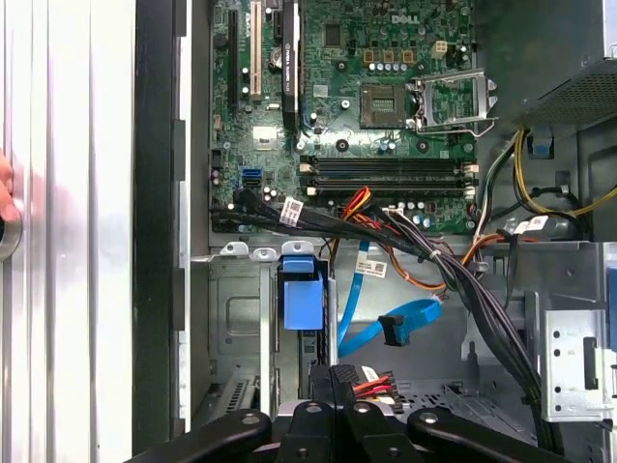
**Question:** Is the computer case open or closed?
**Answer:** Open

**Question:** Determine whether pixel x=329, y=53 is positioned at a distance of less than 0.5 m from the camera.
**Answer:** Yep

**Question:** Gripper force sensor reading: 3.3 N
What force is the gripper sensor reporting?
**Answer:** 3.3 N

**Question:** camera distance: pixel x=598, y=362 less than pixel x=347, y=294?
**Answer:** Yep

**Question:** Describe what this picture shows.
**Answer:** A robot's black gripper is over an opened desktop computer case, with a green Dell motherboard, bundles of cables and metal brackets visible inside.

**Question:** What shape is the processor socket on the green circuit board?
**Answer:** Roughly square

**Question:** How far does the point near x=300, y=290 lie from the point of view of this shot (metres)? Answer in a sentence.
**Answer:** The camera is separated from the point near x=300, y=290 by 0.208 m.

